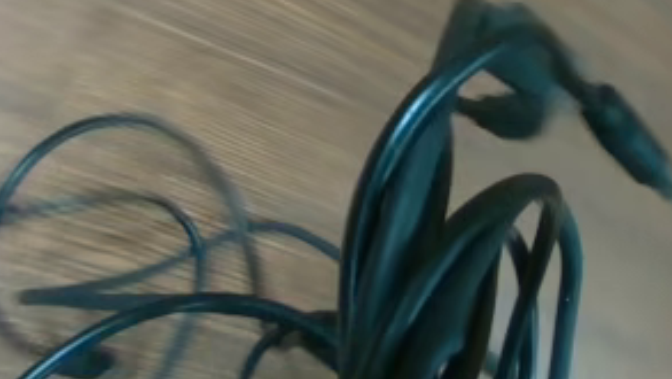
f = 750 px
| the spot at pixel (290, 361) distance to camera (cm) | 30.6 |
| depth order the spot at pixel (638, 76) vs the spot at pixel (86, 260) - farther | spot at pixel (638, 76) |
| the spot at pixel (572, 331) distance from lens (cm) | 37.7 |
